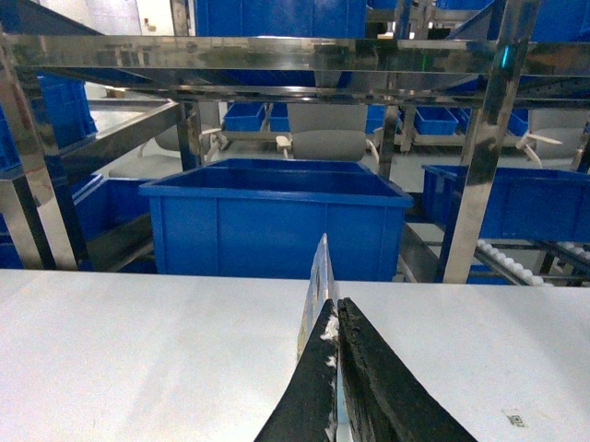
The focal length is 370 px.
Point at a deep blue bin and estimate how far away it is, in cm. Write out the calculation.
Location: (226, 221)
Endpoints: (151, 216), (403, 222)
Size in pixels = √((403 - 151)² + (222 - 216)²) = 252 px
Physical size ≈ 43.3 cm
Depth = focal length × physical size / size in pixels = 370 × 43.3 / 252 = 63.6 cm
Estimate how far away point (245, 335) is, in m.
0.481
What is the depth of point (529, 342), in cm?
48.0
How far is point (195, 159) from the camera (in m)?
1.259
